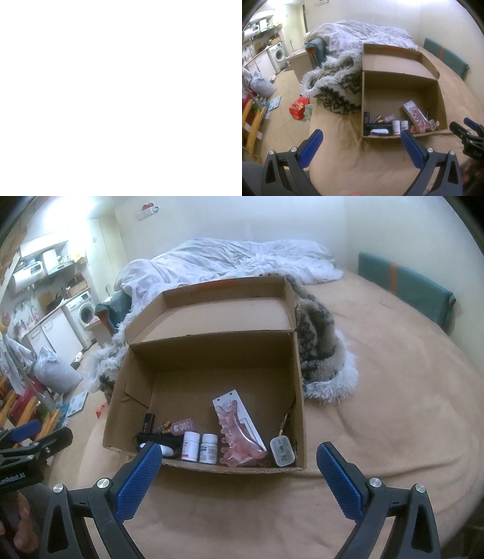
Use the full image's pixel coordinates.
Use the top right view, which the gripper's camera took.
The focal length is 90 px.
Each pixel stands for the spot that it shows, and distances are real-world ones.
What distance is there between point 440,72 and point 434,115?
0.641m

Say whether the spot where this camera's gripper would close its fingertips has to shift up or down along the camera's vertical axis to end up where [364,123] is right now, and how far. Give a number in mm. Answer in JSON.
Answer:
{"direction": "down", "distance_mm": 33}

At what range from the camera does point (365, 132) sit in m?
0.271

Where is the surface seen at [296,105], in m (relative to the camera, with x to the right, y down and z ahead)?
(-0.727, 0.024, 0.846)

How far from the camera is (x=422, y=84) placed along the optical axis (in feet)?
0.968

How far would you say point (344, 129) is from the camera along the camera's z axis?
29.6 centimetres

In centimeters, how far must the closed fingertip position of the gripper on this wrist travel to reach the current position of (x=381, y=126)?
16.6

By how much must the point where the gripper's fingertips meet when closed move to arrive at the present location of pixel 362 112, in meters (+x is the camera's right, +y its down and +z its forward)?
(0.001, -0.011, 0.086)

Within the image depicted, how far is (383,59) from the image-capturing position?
12.84 inches

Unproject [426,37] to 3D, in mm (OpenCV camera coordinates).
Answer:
(1103, -1110, 1011)

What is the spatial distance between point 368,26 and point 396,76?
4.622ft

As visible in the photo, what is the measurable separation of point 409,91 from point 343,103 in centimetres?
27.2

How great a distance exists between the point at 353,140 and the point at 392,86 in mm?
234

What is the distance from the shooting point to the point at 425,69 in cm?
30.5

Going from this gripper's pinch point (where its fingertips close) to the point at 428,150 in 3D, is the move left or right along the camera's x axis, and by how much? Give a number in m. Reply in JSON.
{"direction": "right", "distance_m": 0.060}

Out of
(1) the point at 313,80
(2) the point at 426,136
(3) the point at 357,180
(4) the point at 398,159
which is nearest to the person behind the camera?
(3) the point at 357,180

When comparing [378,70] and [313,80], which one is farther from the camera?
[313,80]

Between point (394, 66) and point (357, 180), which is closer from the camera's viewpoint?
point (357, 180)

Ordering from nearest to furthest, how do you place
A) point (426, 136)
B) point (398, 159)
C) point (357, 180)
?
point (357, 180) → point (398, 159) → point (426, 136)

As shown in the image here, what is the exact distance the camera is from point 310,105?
0.695 m

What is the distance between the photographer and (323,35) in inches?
17.25

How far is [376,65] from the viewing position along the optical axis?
0.936ft

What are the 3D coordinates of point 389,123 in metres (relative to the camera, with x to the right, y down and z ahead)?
(0.091, 0.068, 0.295)

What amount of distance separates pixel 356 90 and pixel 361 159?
21.8 centimetres

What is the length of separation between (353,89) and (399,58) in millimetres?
248

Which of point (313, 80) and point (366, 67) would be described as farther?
point (313, 80)

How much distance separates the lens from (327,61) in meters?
0.378
